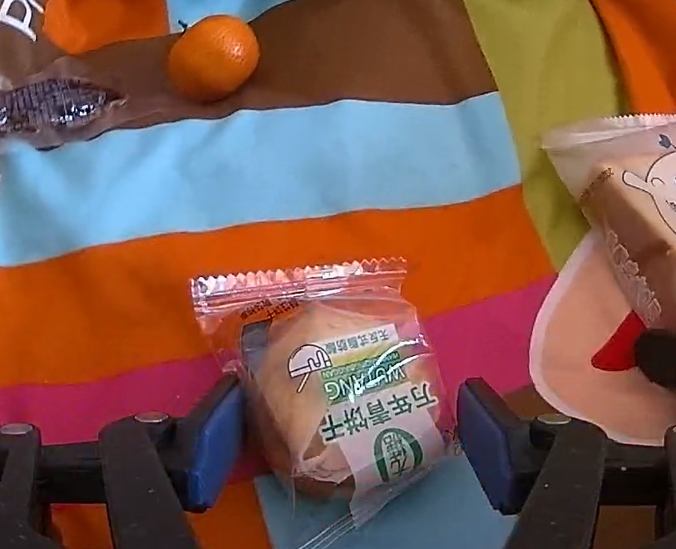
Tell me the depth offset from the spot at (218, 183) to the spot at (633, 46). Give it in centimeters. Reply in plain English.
It's 6.1 centimetres farther away.

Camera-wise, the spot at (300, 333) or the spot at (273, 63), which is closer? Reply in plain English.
The spot at (300, 333) is nearer.

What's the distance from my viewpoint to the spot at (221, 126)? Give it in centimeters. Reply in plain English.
Approximately 21.2 centimetres.

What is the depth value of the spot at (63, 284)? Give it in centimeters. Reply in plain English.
It's 18.2 centimetres away.

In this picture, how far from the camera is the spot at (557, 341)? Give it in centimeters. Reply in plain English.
20.7 centimetres from the camera.

